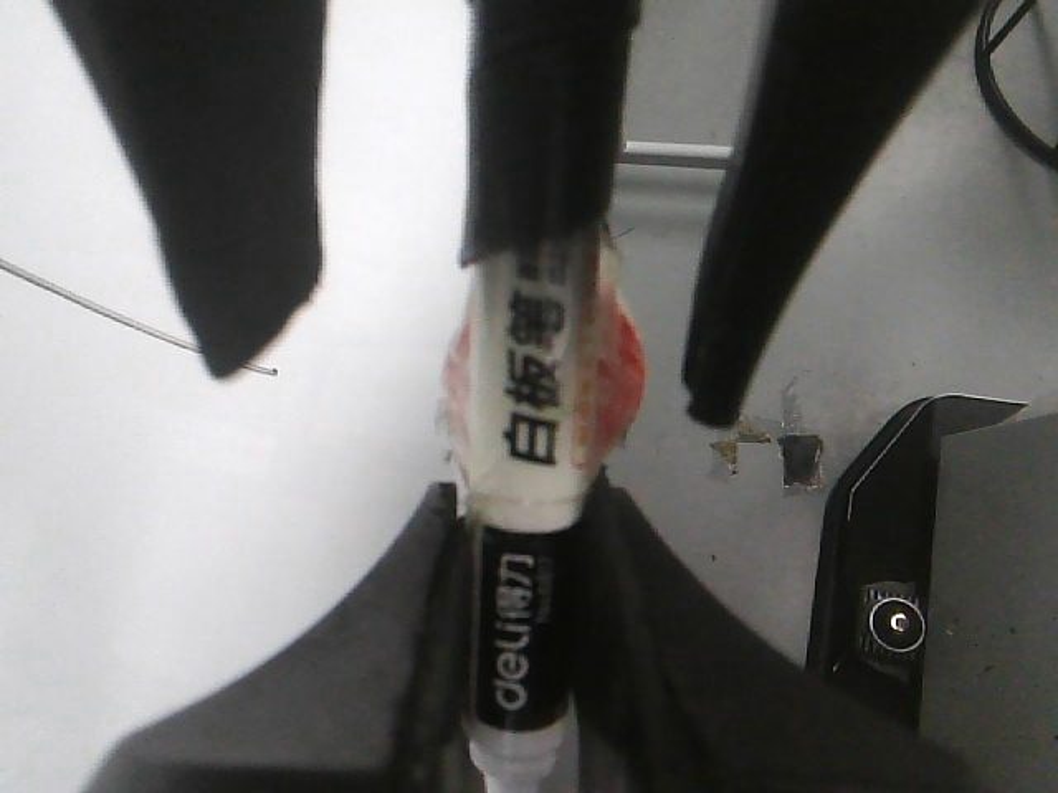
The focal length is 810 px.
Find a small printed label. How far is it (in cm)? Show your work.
Location: (523, 598)
Endpoints: (479, 628), (570, 632)
Span in the image = sqrt((570 - 479)**2 + (632 - 628)**2) = 91 px
Real span ~ 1.1 cm
Distance = focal length * real span / span in the image = 810 * 1.1 / 91 = 9.8 cm
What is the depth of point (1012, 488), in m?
0.662
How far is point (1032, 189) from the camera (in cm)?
106.7
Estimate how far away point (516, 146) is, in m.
0.082
